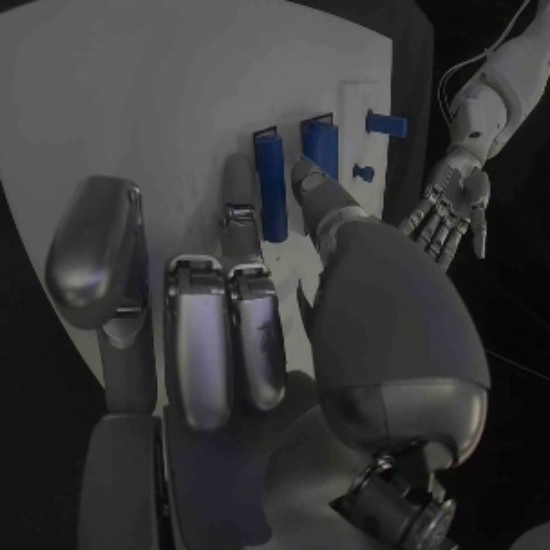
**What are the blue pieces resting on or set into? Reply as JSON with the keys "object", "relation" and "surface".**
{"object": "blue pieces", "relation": "on", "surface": "pale tabletop"}

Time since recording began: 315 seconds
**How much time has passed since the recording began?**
315 seconds have passed since the recording began.

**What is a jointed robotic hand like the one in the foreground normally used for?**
It is normally used for grasping and handling objects, much like a human hand.

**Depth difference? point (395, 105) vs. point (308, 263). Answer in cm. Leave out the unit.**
8.4

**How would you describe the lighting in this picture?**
Dim, with dark surroundings

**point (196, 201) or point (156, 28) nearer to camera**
point (156, 28)

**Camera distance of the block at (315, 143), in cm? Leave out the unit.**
15.4

